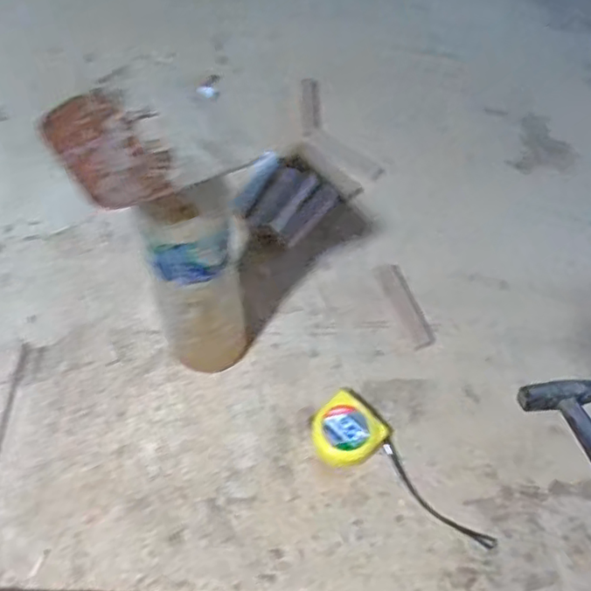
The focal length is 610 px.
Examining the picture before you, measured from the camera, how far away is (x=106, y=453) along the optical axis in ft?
2.062

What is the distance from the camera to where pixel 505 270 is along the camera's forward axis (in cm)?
75.4

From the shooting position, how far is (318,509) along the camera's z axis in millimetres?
599

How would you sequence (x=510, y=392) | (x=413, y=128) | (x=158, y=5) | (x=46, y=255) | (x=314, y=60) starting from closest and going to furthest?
(x=510, y=392)
(x=46, y=255)
(x=413, y=128)
(x=314, y=60)
(x=158, y=5)

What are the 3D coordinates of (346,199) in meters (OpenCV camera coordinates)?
(0.069, -0.129, 0.819)

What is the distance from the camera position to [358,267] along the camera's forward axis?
751mm

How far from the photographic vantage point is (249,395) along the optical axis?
0.667 meters

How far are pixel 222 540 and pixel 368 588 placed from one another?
0.145 meters

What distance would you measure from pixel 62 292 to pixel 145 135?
0.380m

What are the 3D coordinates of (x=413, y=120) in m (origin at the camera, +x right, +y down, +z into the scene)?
(0.168, -0.250, 0.867)

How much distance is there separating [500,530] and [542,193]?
0.458 metres

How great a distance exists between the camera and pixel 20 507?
1.954 feet

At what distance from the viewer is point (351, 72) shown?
0.923 metres

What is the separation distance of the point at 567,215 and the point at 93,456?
0.662 m

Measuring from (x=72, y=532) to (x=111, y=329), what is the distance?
22.6cm

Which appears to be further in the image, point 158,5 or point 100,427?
point 158,5

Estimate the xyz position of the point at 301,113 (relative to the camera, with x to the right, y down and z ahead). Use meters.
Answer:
(0.008, -0.270, 0.899)

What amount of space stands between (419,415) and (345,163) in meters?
0.372

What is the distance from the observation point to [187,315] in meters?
0.570

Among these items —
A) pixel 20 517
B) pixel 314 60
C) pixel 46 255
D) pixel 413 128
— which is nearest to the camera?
pixel 20 517

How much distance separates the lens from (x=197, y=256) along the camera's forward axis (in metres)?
0.500

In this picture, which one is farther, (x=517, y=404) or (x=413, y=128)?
(x=413, y=128)

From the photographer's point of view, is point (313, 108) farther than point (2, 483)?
Yes
